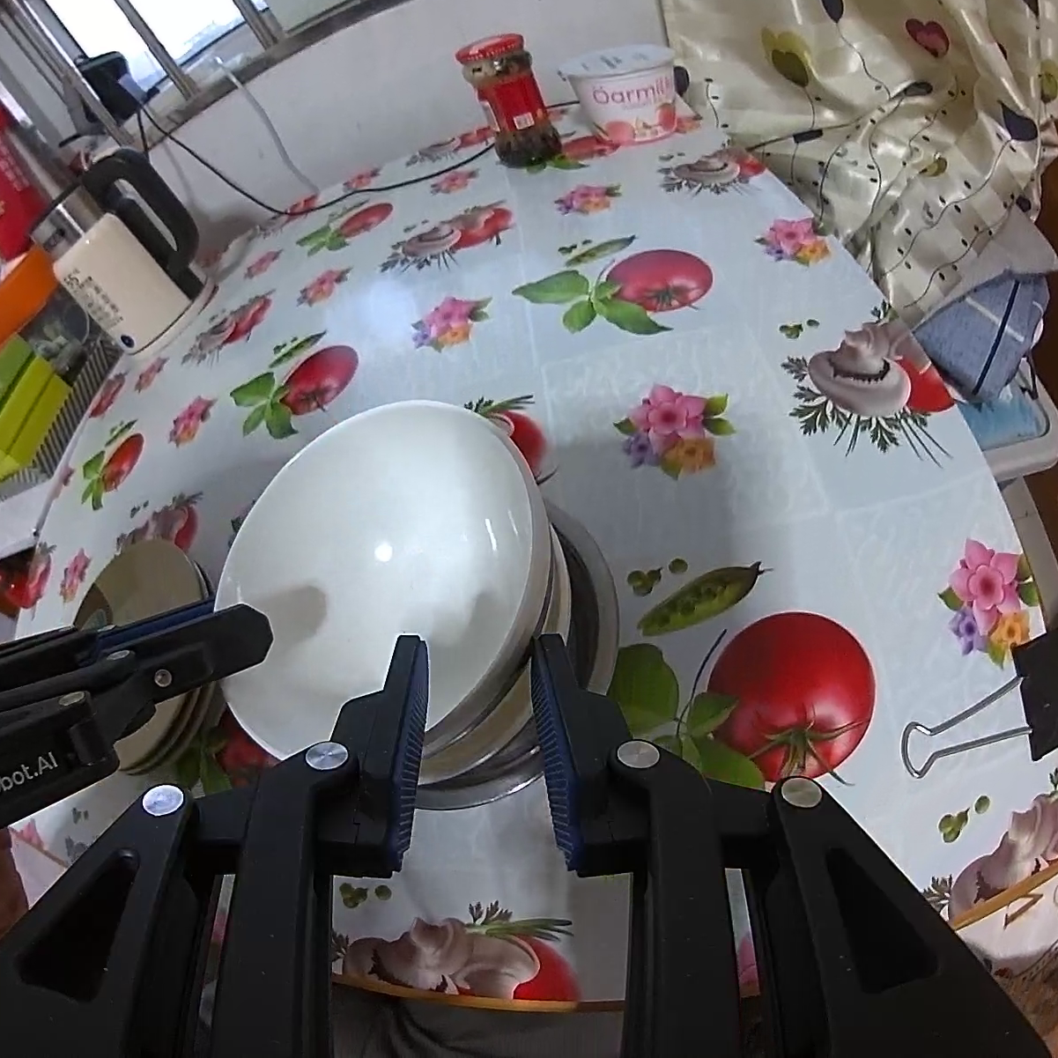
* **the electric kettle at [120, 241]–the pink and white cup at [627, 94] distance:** 54 cm.
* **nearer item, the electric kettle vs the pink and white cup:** The pink and white cup.
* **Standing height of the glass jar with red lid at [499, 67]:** 13 cm.
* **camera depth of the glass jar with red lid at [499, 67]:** 36 cm.
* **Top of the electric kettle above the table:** 21 cm.
